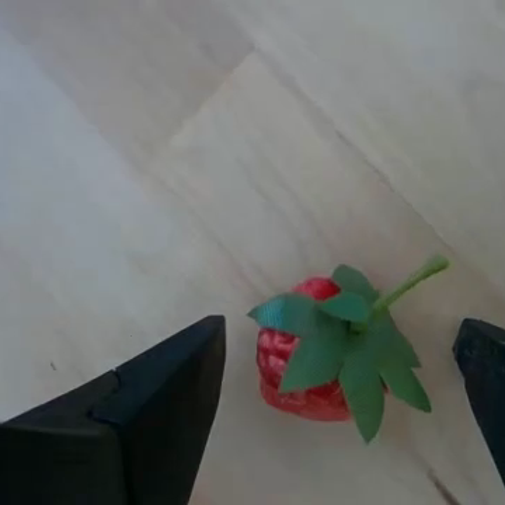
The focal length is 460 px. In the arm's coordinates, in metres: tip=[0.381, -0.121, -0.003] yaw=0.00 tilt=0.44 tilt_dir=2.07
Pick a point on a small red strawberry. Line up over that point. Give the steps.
Small red strawberry: at (335, 352)
Spot straight below the gripper: (346, 335)
Offset right in the image ≈ 0.001 m
Offset up in the image ≈ 0.000 m
Image right, in the arm's axes = (cos(yaw), sin(yaw)) = (cos(0.00), sin(0.00)) = (1.000, 0.000)
Image up, in the arm's axes = (-sin(yaw), cos(yaw)) = (0.000, 1.000)
Move = offset right · image right + offset up · image up = 0.001 · (1.000, 0.000) + 0.000 · (0.000, 1.000) = (0.001, 0.000) m
New position = tip + move = (0.381, -0.121) + (0.001, 0.000) = (0.382, -0.121) m
Distance to move = √(0.001² + 0.000²) = 0.001 m
Lined up to begin with (within 0.02 m)? 0.001 < 0.02, so yes
